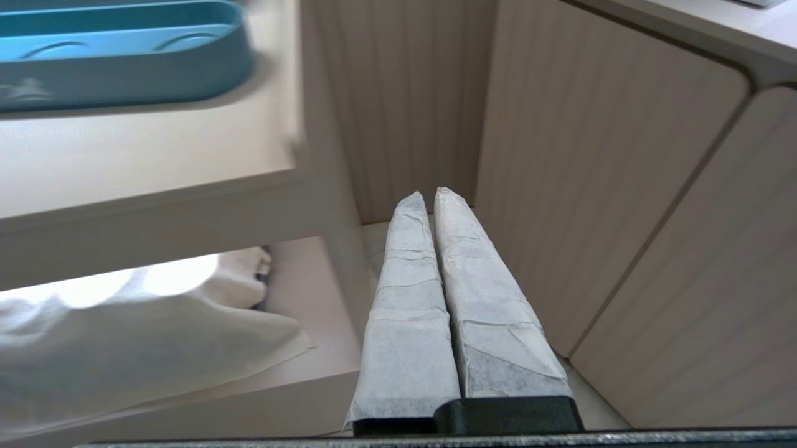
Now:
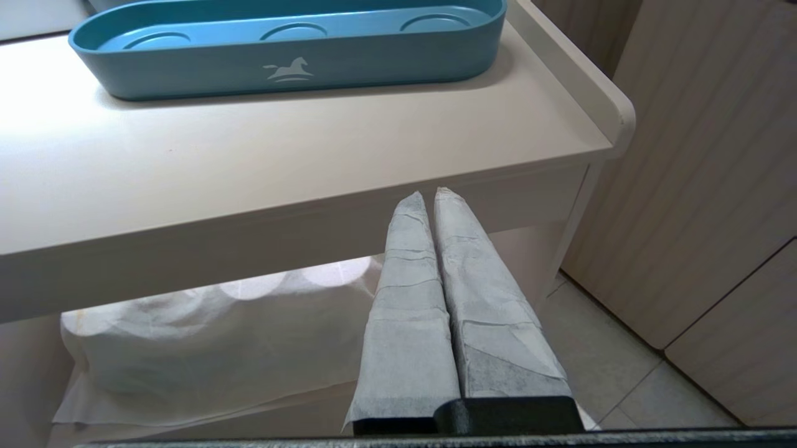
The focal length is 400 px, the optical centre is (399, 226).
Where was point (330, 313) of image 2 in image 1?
[173, 322]
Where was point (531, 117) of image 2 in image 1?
[237, 136]
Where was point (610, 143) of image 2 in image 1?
[290, 164]
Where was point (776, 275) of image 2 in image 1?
[638, 284]
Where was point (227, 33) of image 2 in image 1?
out of view
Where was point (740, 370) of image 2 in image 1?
[627, 378]
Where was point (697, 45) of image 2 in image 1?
[543, 52]
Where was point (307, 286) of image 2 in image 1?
[143, 295]
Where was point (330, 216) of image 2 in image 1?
[15, 237]
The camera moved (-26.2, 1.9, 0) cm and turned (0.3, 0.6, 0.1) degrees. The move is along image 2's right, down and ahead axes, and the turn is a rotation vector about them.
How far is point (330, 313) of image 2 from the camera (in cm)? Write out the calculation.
Same point in image 1: (173, 322)
Lens distortion: small
With the camera's turn undone = (173, 322) rotated by (-0.3, -0.6, -0.1) degrees = (167, 325)
Parallax in x = 167 - 330 = -163 px
Pixels from centre = 167 - 399 = -232 px
Depth = (focal length * move right - pixels from centre * move ahead) / parallax = (400 * (-26.2) - (-232) * 0) / (-163) = (-10480 - 0) / (-163) = -10480 / (-163) = 64.3 cm
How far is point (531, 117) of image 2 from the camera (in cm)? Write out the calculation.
Same point in image 1: (237, 136)
Lens distortion: small
With the camera's turn undone = (237, 136) rotated by (-0.3, -0.6, -0.1) degrees = (232, 138)
Parallax in x = 232 - 531 = -299 px
Pixels from centre = 232 - 399 = -167 px
Depth = (focal length * move right - pixels from centre * move ahead) / parallax = (400 * (-26.2) - (-167) * 0) / (-299) = (-10480 - 0) / (-299) = -10480 / (-299) = 35.1 cm
